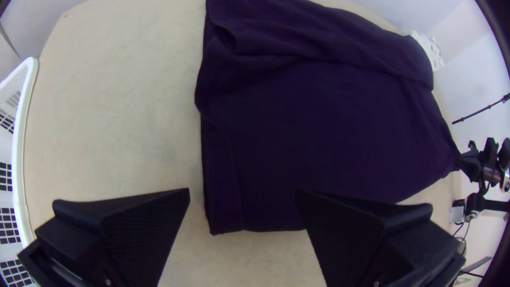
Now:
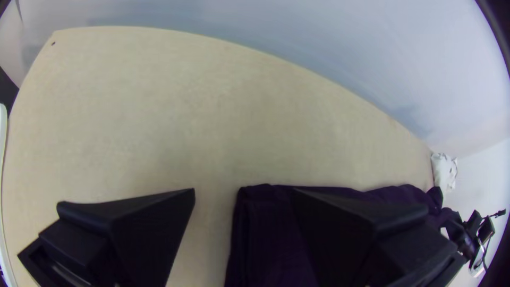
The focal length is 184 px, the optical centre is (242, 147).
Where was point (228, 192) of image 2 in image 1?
[198, 15]
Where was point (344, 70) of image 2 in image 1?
out of view
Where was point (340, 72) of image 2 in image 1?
out of view
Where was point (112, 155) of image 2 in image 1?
[126, 23]
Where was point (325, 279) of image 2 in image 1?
on the gripper
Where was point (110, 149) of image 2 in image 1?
[124, 21]
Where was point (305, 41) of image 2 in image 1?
out of view
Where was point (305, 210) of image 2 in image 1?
on the gripper
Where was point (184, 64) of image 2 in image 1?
out of view
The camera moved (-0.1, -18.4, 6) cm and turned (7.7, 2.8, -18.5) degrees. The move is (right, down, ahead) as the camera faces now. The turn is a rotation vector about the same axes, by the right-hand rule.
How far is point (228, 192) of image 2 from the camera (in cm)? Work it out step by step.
Match in image 1: (198, 15)
Lens distortion: too large to triangulate
Depth by eye ≈ 14.0 cm
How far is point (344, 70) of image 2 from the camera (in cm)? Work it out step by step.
Match in image 1: out of view, so can't triangulate
Depth by eye ≈ 34.5 cm
